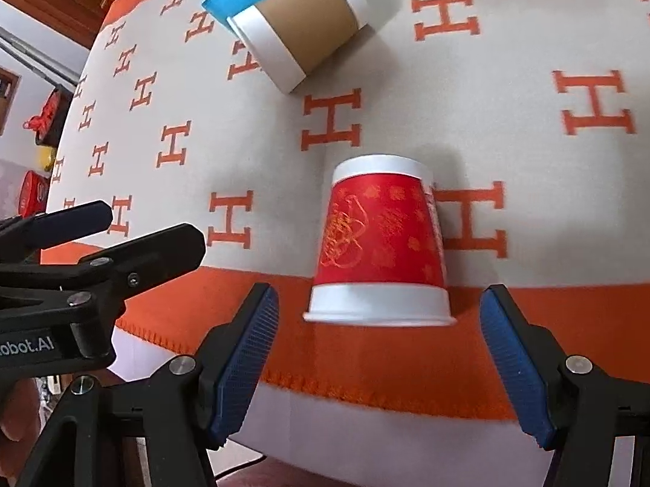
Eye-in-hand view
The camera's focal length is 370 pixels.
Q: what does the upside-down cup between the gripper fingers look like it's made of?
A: paper
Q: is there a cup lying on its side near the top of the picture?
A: yes, there is
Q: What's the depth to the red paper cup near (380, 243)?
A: 15.4 cm
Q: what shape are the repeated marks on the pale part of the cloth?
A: like the letter h
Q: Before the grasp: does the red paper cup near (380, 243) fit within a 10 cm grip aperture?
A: yes
